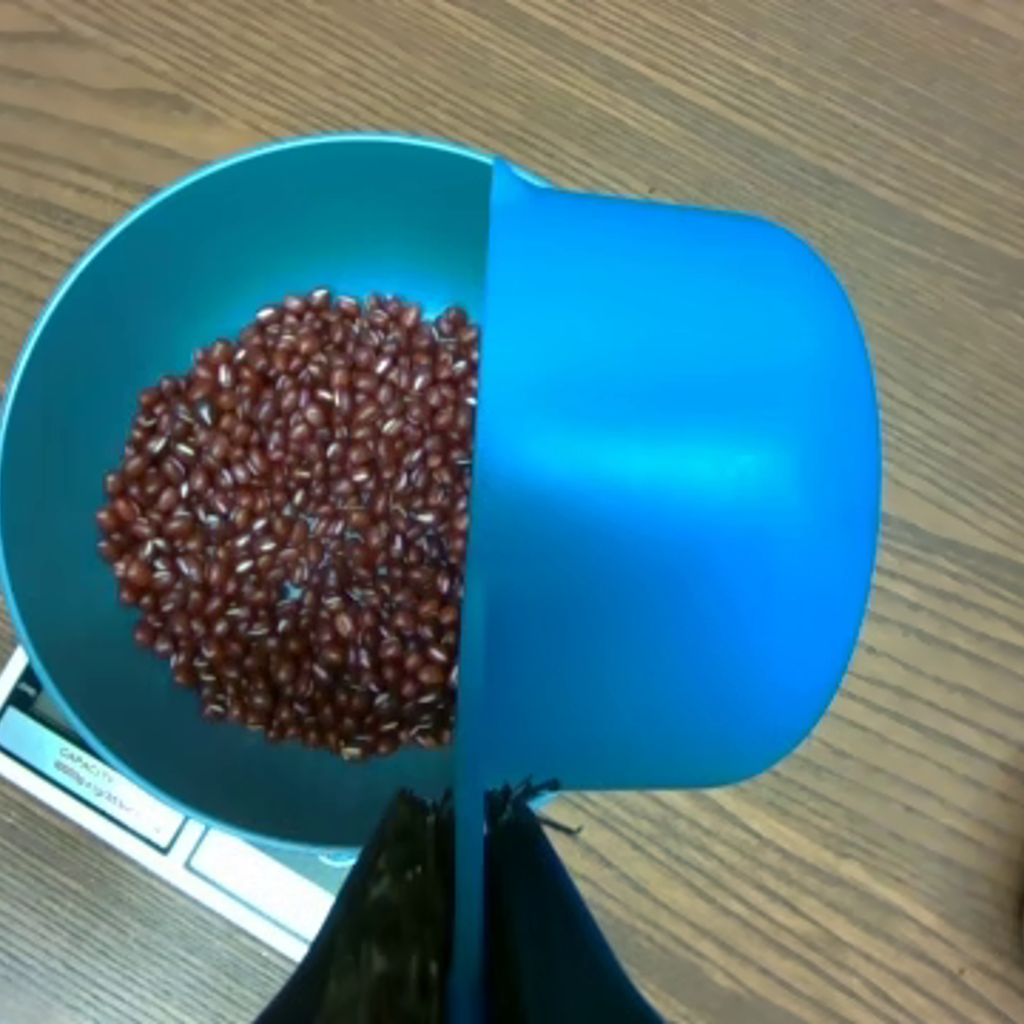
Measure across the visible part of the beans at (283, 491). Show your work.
Real span: about 12.3 cm
Endpoints: (267, 738), (297, 298)
Apparent span = sqrt((297 - 267)^2 + (738 - 298)^2) = 441 px
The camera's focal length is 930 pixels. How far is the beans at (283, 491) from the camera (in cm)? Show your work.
Depth = focal length * real span / apparent span = 930 * 12.3 / 441 = 25.9 cm
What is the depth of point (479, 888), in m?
0.073
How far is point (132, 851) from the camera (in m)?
0.282
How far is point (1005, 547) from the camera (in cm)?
32.0
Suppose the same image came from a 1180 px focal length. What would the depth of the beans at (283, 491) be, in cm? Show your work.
Depth = focal length * real span / apparent span = 1180 * 12.3 / 441 = 32.9 cm
